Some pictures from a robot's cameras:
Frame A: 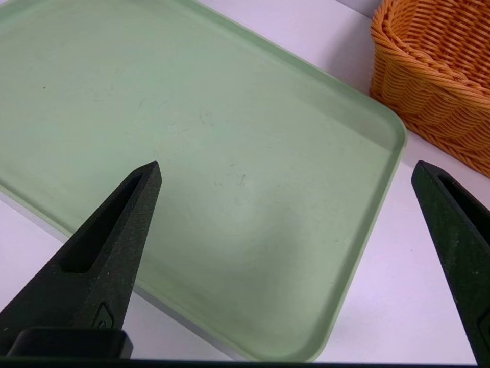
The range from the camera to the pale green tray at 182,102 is 300 millimetres.
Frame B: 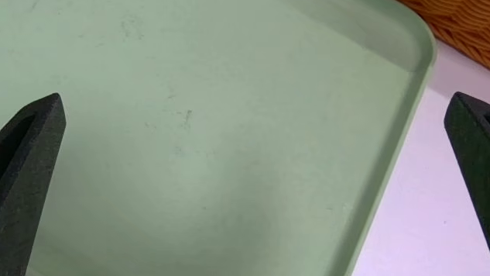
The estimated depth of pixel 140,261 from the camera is 226 millimetres.
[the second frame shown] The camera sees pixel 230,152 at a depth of 265 millimetres.
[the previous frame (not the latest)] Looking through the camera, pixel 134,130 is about 276 millimetres away.
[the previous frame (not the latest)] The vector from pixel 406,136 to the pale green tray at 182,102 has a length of 213 millimetres.
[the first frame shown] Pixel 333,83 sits 339 millimetres from the camera.
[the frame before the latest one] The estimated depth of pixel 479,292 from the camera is 76 millimetres.
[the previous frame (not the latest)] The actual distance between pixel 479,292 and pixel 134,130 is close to 258 millimetres.
